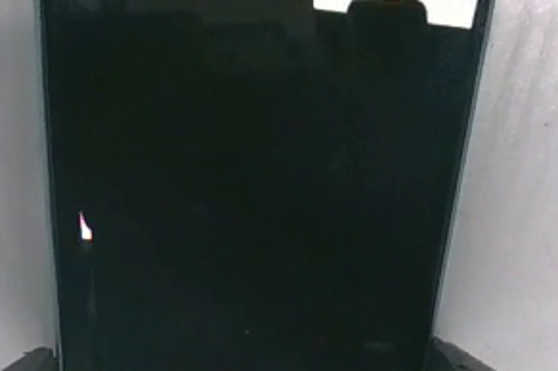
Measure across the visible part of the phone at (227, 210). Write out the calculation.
Physical size ≈ 7.1 cm
Edge pixels: (53, 201), (448, 223)
Size in pixels = √((448 − 53)² + (223 − 201)²) = 396 px
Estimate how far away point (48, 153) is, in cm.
12.9
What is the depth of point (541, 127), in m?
0.132
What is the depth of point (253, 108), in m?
0.125
